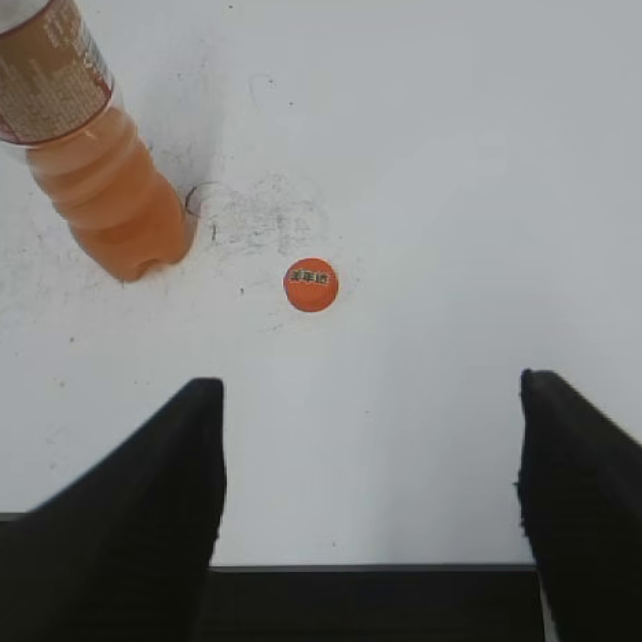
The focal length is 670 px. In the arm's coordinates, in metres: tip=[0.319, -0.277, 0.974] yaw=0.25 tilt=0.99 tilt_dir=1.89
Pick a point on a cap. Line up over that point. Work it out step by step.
Cap: pixel (310, 285)
Where the gripper would land: (418, 592)
Offset right in the picture ≈ -0.050 m
Offset up in the picture ≈ 0.152 m
Picture right, in the arm's axes = (cos(yaw), sin(yaw)) = (cos(0.25), sin(0.25)) = (0.969, 0.247)
Picture up, in the arm's axes = (-sin(yaw), cos(yaw)) = (-0.247, 0.969)
Move = offset right × picture right + offset up × picture up = -0.050 × (0.969, 0.247) + 0.152 × (-0.247, 0.969) = (-0.086, 0.135) m
New position = tip + move = (0.319, -0.277) + (-0.086, 0.135) = (0.233, -0.142) m
Length of the move = √((-0.086)² + 0.135²) = 0.160 m
Lined up before the move (within 0.02 m)? 0.160 ≥ 0.02, so no
